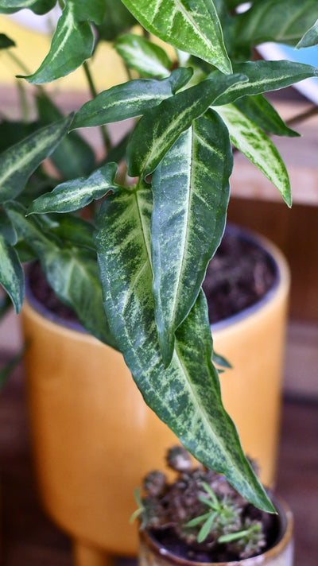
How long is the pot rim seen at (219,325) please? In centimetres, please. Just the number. 14.5
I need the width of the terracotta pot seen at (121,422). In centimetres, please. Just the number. 14.6
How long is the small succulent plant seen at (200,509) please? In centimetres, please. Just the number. 6.5
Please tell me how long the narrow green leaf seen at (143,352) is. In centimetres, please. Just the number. 13.6
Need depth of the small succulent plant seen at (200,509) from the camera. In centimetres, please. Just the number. 47.8
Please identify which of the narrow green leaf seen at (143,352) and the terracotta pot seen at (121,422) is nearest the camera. narrow green leaf
